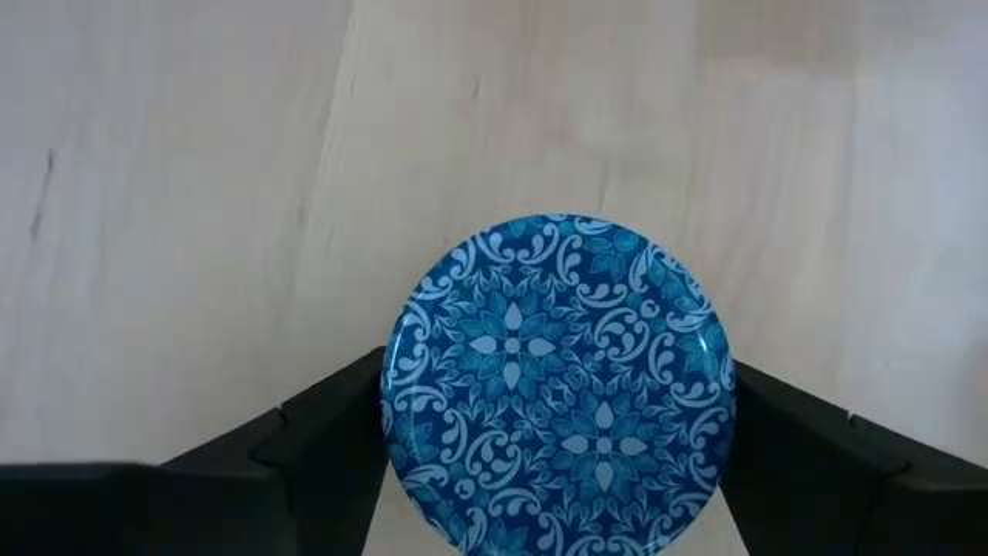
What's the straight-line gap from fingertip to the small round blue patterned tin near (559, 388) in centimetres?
2.3 cm.
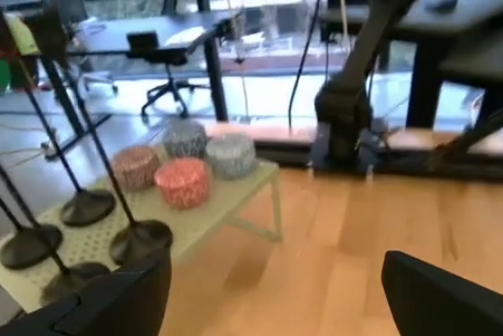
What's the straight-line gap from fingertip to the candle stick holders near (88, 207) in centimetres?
39.1 cm.
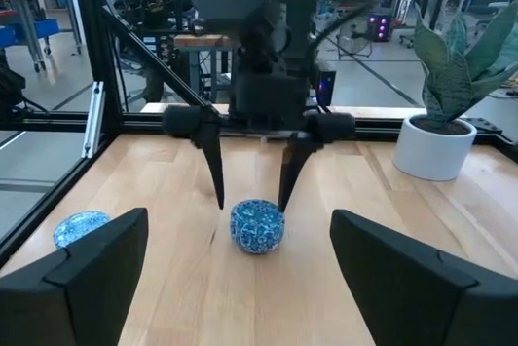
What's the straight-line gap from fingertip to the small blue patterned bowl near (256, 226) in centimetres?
24.0 cm.
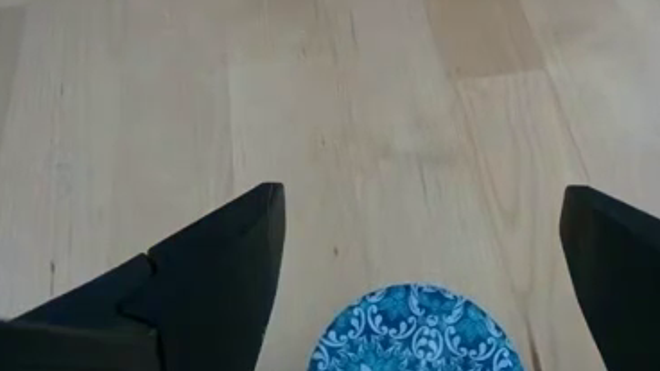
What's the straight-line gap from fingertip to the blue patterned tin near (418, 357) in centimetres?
7.5 cm.
